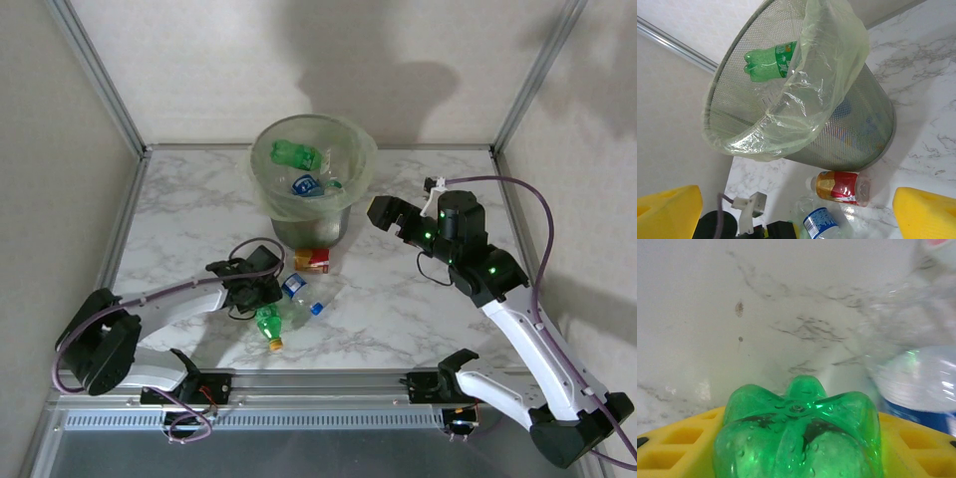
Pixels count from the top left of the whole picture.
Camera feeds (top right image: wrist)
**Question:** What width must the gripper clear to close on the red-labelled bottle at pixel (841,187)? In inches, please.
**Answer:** 2.2 in

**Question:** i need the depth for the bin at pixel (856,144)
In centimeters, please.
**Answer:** 31.5 cm

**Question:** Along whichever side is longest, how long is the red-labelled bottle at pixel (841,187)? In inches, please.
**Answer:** 4.7 in

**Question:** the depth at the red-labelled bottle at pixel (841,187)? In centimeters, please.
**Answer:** 35.3 cm

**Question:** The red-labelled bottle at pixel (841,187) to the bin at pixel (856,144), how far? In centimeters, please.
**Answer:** 9.1 cm

